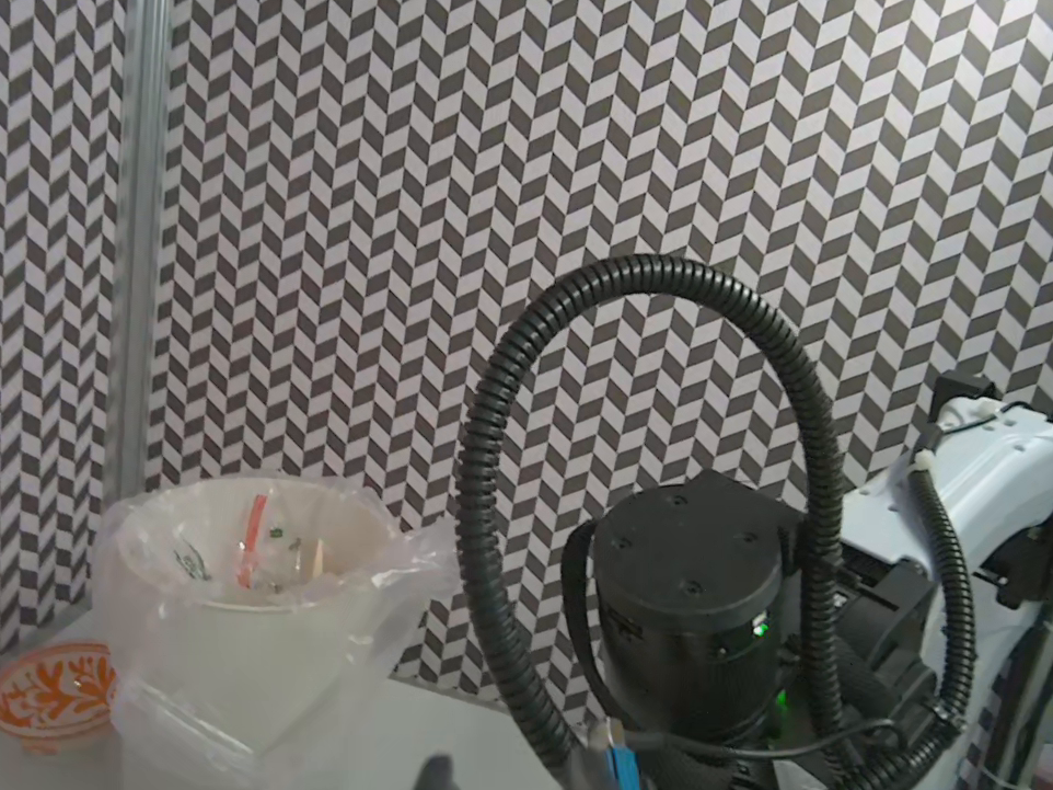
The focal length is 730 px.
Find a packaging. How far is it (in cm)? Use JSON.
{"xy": [254, 650], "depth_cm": 44.2}
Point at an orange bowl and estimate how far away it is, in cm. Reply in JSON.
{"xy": [50, 691], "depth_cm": 60.5}
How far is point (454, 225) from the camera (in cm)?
73.4
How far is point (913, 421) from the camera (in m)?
0.696
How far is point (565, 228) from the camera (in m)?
0.717
